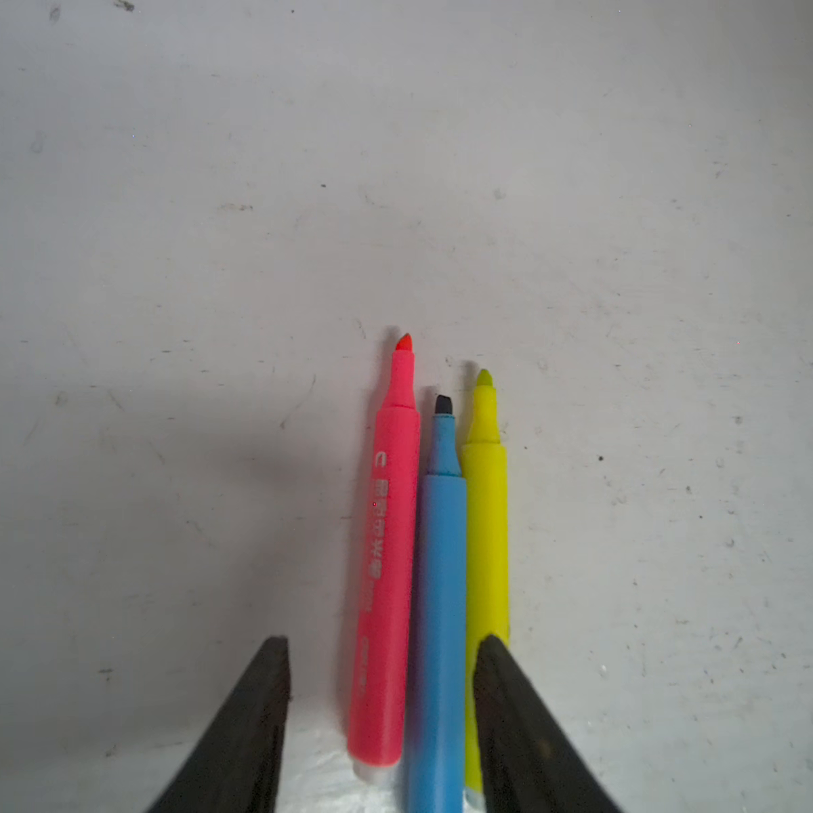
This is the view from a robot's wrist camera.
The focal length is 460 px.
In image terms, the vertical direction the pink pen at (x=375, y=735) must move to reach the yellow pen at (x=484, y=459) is up.
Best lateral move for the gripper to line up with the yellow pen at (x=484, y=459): right.
